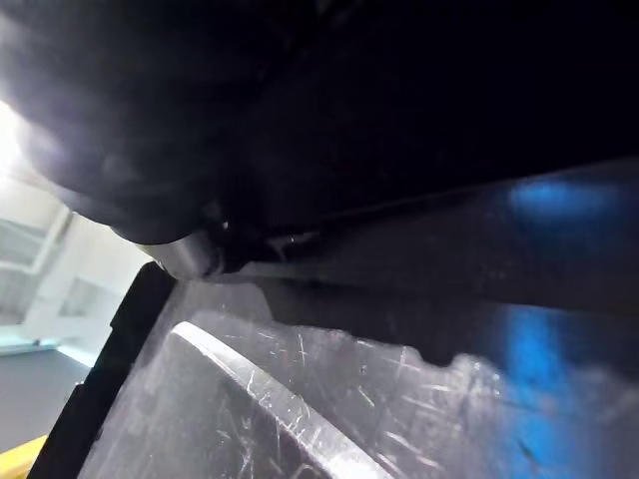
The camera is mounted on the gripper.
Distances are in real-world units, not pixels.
Measured point to point, the point at (229,385) and the point at (547,375) are 2.9 inches apart.
In the comparison between the point at (547,375) and the point at (335,375), the closer to the camera is the point at (547,375).
The point at (366,212) lies at roughly 2.8 inches from the camera.
The distance from the camera to the point at (595,309) comes out to 1.6 inches.
Seen from the camera, the point at (229,385) lies at a depth of 3.4 inches.
